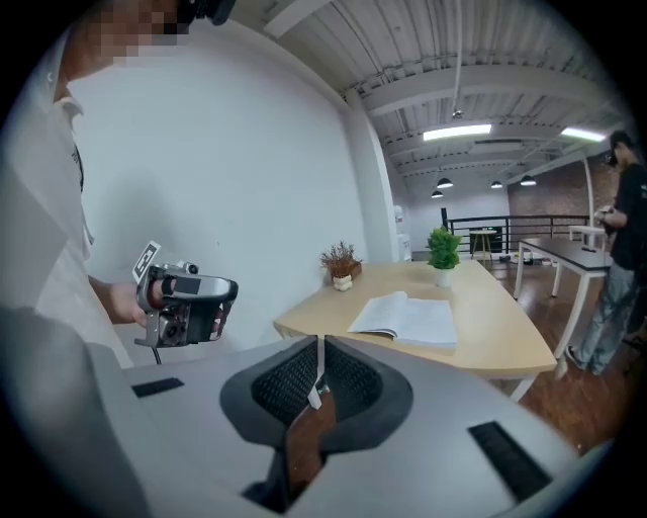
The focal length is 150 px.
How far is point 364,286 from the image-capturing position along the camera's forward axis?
2.778 ft

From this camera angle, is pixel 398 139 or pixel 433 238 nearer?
pixel 433 238

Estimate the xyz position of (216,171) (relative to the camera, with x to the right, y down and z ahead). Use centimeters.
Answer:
(-41.1, -35.5, 48.8)

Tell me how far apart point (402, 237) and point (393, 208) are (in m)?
0.572

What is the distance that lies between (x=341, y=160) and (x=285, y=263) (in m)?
1.210

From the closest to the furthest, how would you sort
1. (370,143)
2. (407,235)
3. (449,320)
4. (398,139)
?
(449,320) < (370,143) < (407,235) < (398,139)

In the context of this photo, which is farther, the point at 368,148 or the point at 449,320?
the point at 368,148

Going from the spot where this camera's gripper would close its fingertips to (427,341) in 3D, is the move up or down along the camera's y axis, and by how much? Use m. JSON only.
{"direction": "down", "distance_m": 0.169}

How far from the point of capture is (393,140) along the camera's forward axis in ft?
9.265

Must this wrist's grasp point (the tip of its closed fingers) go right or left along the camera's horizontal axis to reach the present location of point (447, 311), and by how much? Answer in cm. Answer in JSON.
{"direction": "right", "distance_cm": 45.7}

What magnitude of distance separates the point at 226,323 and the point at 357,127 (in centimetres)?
222.4

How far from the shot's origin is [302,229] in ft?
2.882

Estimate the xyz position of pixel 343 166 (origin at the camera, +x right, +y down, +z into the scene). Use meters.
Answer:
(0.223, -0.931, 1.358)

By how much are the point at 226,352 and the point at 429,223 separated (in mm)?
6246

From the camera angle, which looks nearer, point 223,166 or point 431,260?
point 223,166

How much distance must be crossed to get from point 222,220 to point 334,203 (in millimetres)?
868

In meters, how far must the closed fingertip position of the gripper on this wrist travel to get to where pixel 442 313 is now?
0.557

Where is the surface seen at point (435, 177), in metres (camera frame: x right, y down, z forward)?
(4.003, -2.915, 4.215)

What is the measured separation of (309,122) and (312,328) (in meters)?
1.411

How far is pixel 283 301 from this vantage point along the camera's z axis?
2.426ft

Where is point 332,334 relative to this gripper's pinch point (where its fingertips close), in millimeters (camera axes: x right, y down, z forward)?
(47, 200, 392)

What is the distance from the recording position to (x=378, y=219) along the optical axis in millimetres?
1650

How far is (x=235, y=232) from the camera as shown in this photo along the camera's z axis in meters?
0.559

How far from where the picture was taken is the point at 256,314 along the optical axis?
24.14 inches

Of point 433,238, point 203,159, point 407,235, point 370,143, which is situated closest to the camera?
point 203,159

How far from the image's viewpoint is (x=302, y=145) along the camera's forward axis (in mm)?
897

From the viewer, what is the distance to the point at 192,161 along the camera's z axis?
406mm
